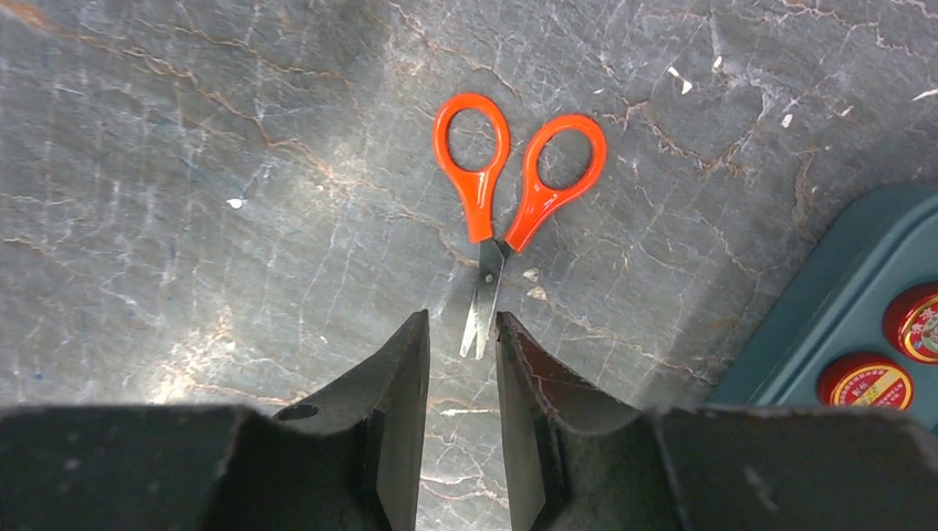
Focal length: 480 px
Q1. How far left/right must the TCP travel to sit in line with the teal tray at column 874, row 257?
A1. Right by 108 millimeters.

